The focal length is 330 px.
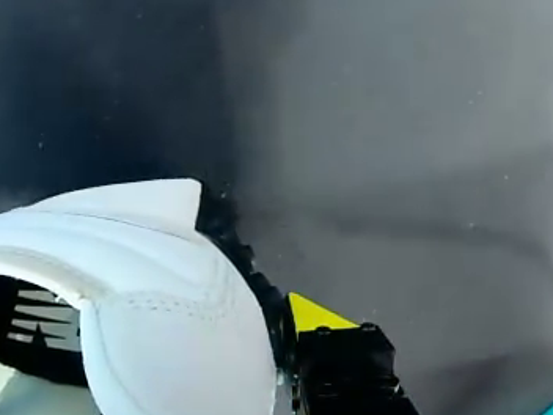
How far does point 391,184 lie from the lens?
0.559 ft

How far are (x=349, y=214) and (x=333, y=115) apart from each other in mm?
51

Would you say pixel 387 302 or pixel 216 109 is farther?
pixel 387 302

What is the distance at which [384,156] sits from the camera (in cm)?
16.7

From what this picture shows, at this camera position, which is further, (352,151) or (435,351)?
(435,351)

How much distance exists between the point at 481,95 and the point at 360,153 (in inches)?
3.72

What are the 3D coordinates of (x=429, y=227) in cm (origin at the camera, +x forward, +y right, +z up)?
(17.9, 8.9, -1.3)

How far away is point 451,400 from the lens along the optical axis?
21.6cm

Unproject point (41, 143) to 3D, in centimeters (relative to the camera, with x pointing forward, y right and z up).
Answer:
(13.9, -12.2, 3.0)

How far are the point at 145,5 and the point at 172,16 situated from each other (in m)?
0.016

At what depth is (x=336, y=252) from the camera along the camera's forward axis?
172mm

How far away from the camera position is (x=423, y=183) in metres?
0.173

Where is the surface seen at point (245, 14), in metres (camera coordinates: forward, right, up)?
(0.143, -0.014, 0.094)

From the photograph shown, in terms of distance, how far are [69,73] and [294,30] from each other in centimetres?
11.8

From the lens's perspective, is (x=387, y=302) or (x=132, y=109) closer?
(x=132, y=109)

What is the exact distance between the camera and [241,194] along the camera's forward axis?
0.523 ft

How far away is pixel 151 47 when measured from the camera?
0.140 meters

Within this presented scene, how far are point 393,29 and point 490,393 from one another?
0.315 m

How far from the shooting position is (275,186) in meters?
0.161

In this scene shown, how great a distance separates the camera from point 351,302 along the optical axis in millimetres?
180

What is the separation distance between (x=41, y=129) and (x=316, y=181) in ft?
0.480
